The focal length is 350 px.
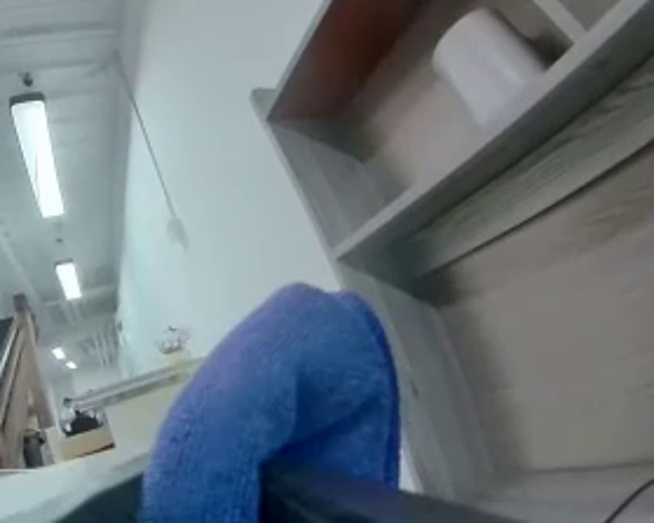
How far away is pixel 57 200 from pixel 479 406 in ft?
8.898

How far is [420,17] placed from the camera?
1.320 ft

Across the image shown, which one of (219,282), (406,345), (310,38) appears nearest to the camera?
(310,38)

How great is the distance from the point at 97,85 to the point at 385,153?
220.6 cm

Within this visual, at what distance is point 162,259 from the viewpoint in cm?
177.4

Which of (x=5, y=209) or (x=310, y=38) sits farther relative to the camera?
(x=5, y=209)

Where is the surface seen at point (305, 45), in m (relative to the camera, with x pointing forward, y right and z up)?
(0.376, -0.011, 0.244)

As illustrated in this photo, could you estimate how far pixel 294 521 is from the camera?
2.78 inches

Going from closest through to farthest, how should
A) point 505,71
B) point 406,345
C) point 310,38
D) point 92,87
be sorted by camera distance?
1. point 505,71
2. point 310,38
3. point 406,345
4. point 92,87

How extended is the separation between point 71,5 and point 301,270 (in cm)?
186.9

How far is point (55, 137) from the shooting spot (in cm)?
190.1

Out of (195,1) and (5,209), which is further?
(5,209)

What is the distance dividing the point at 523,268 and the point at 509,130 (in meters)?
0.186

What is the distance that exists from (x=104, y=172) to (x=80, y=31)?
4.289 feet

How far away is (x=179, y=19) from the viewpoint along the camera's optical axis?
3.214ft

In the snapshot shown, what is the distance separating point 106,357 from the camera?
3.769 metres

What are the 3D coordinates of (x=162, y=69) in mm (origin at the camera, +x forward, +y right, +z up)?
(1201, -602, 786)

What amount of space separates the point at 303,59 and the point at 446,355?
1.313 ft

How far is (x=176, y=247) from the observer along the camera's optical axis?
4.969ft

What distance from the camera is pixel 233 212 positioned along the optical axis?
1.002m

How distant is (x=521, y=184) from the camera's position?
0.364m

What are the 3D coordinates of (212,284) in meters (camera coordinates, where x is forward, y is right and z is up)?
(1.269, -0.422, -0.088)

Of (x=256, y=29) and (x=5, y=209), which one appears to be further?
(x=5, y=209)
